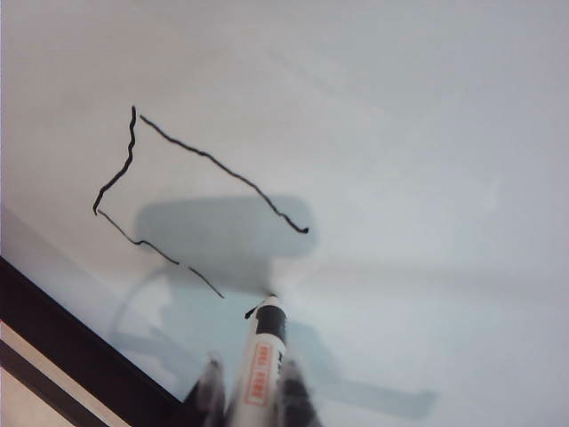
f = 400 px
the spot at pixel (530, 108) depth	10.2 centimetres
the spot at pixel (512, 15) z distance from camera	9.3 centimetres
range offset the spot at pixel (456, 384) behind the spot at pixel (308, 113)	3.6 centimetres
the spot at pixel (22, 171) compared to the spot at pixel (420, 38), nearer	the spot at pixel (420, 38)
